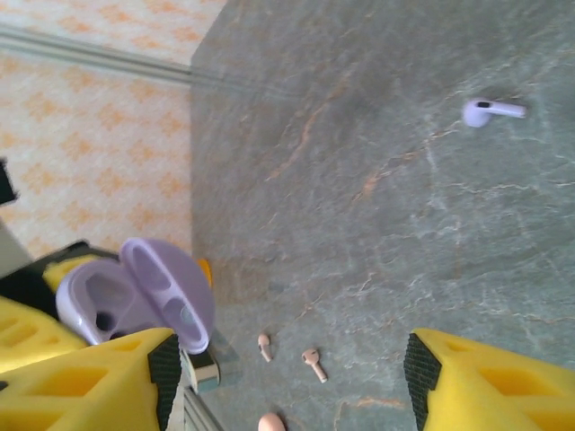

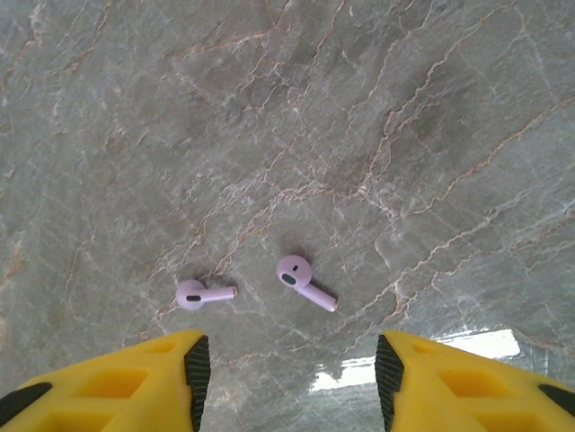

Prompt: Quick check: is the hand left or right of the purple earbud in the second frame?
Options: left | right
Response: right

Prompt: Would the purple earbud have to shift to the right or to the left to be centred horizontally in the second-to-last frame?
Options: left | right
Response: left

